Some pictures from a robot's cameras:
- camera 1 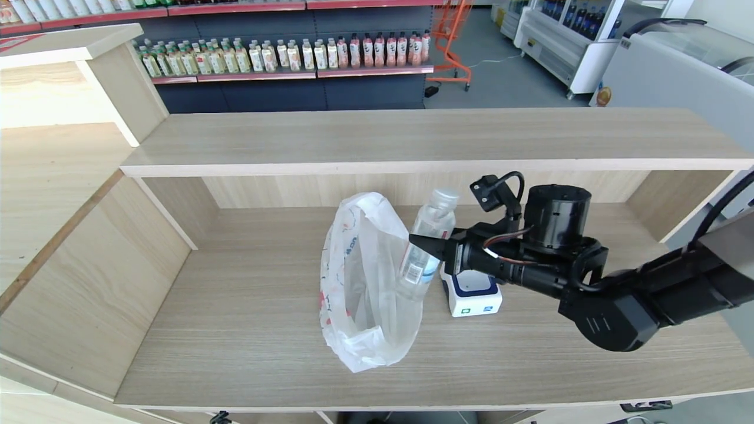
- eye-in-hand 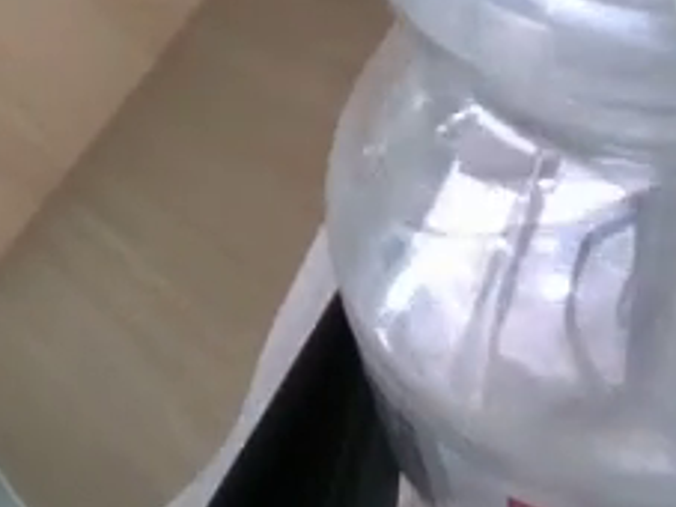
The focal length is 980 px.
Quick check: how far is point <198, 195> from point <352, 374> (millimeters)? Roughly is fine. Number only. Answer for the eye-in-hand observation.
459
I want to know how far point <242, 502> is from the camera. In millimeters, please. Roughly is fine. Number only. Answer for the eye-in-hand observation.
90
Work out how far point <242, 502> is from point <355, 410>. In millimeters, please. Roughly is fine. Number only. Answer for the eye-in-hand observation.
16
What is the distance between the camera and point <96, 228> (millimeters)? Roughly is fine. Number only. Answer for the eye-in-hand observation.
593
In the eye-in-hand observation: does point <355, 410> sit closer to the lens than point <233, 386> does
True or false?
true
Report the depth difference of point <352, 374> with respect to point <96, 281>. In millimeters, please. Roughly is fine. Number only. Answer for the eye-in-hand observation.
-463
